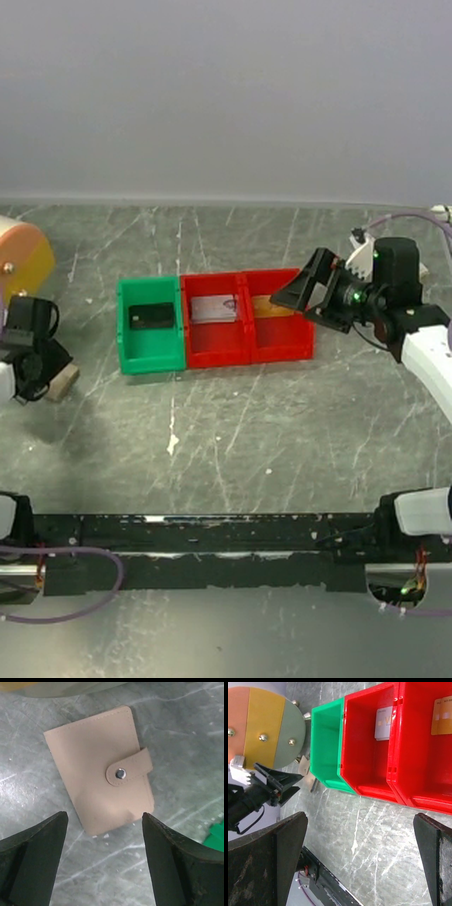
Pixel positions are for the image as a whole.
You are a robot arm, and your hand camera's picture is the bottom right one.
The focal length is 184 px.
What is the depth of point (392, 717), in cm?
25.0
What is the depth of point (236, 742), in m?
0.47
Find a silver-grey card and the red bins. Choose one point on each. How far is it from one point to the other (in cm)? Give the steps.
Silver-grey card: at (383, 722), depth ≈ 34.2 cm
Red bins: at (448, 798), depth ≈ 24.6 cm
Difference in the image plane ≈ 16.1 cm
Depth difference = 34.2 - 24.6 = 9.6 cm
Total distance = √(difference in the image plane² + depth difference²) = √(16.1² + 9.6²) = 18.7 cm
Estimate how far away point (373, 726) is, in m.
0.36
